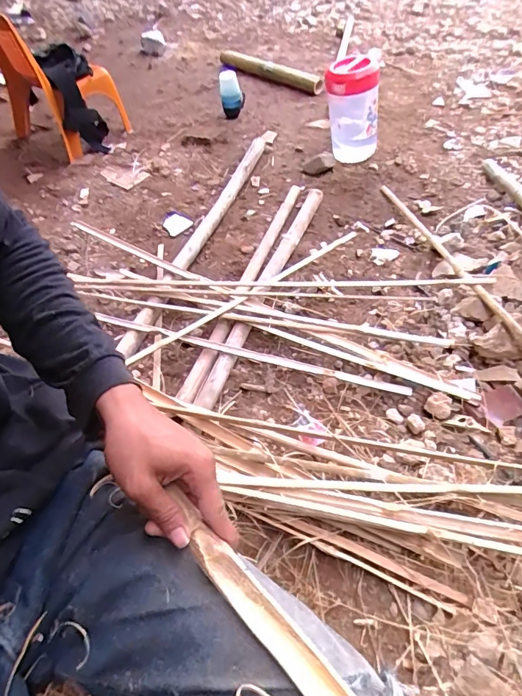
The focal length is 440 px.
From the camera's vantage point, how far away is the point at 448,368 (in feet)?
2.846

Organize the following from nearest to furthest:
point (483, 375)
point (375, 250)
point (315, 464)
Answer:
1. point (315, 464)
2. point (483, 375)
3. point (375, 250)

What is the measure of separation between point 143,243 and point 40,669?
3.424 feet

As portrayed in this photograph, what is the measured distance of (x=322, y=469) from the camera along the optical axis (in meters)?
0.731

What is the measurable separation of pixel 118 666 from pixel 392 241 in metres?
1.082

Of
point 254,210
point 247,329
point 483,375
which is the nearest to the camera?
point 483,375

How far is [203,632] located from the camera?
1.110ft

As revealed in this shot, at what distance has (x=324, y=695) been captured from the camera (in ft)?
0.983

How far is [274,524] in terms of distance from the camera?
700 mm

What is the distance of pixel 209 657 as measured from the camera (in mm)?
330

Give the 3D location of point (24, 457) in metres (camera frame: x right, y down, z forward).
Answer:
(-0.223, 0.103, 0.412)

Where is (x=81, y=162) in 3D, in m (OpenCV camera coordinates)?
(-0.645, -0.666, 1.566)

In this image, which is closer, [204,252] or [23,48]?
[204,252]

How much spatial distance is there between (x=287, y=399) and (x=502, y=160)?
108.3cm

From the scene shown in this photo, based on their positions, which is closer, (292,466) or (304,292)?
(292,466)

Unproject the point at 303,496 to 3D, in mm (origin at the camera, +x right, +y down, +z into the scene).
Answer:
(68, 238, 697)

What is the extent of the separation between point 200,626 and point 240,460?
0.405 metres

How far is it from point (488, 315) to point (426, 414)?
25.8 cm

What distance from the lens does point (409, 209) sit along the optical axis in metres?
1.244

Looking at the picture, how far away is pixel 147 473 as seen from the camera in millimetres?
350

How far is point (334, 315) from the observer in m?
1.014

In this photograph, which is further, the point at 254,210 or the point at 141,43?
the point at 141,43

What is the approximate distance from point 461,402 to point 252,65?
6.351 ft
